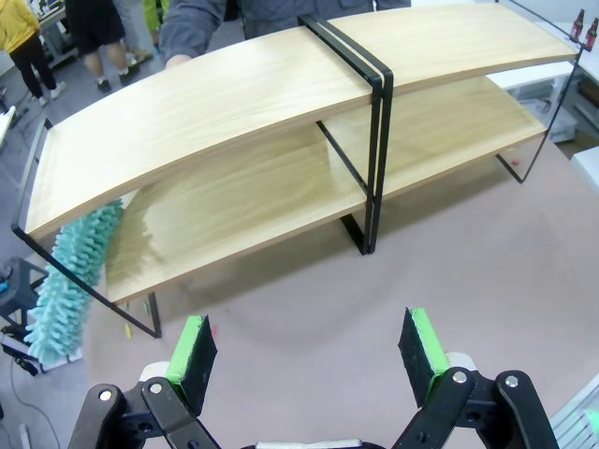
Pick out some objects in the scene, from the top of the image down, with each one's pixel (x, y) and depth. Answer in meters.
- wooden shelf: [149, 130]; 0.334 m
- wooden shelf: [235, 203]; 0.497 m

